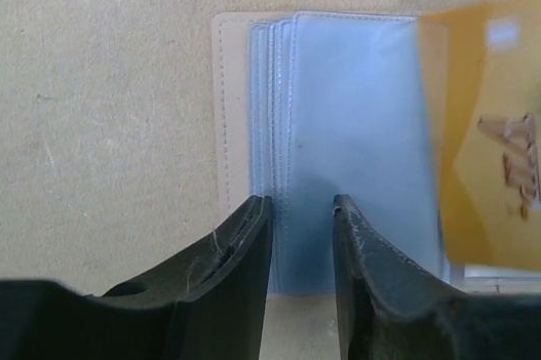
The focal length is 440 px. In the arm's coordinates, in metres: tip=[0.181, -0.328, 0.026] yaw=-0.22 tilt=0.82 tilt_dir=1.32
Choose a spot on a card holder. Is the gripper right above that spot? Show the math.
Card holder: at (233, 117)
Spot straight below the gripper: (300, 204)
Error right in the picture ~ -0.025 m
Error up in the picture ~ 0.030 m
Picture right, in the arm's axes = (cos(yaw), sin(yaw)) = (cos(-0.22), sin(-0.22)) = (0.976, -0.218)
Picture up, in the arm's axes = (-sin(yaw), cos(yaw)) = (0.218, 0.976)
Move = error right * picture right + error up * picture up = -0.025 * (0.976, -0.218) + 0.030 * (0.218, 0.976) = (-0.018, 0.035) m
Goal = tip + move = (0.181, -0.328) + (-0.018, 0.035) = (0.163, -0.293) m
Length of the move = sqrt((-0.018)**2 + 0.035**2) = 0.039 m
Lined up (within 0.02 m)? 0.039 >= 0.02, so no
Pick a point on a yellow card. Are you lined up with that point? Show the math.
Yellow card: at (518, 148)
Spot straight below the gripper: (300, 204)
Error right in the picture ~ 0.066 m
Error up in the picture ~ 0.021 m
Picture right, in the arm's axes = (cos(yaw), sin(yaw)) = (cos(-0.22), sin(-0.22)) = (0.976, -0.218)
Picture up, in the arm's axes = (-sin(yaw), cos(yaw)) = (0.218, 0.976)
Move = error right * picture right + error up * picture up = 0.066 * (0.976, -0.218) + 0.021 * (0.218, 0.976) = (0.069, 0.006) m
Goal = tip + move = (0.181, -0.328) + (0.069, 0.006) = (0.250, -0.322) m
Length of the move = sqrt(0.069**2 + 0.006**2) = 0.069 m
Lined up (within 0.02 m)? 0.069 >= 0.02, so no
